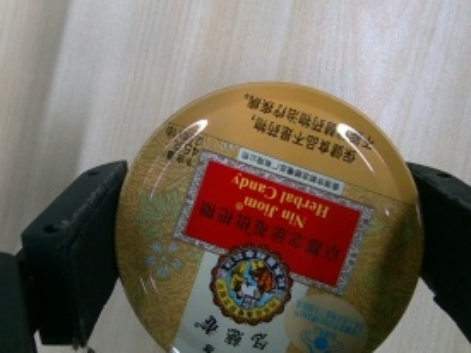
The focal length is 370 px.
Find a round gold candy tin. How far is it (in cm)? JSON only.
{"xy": [271, 235], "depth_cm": 8.0}
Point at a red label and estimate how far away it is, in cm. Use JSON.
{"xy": [249, 209], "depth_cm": 8.0}
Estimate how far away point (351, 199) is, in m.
0.08
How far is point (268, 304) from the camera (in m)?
0.08
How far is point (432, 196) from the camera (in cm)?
8.5
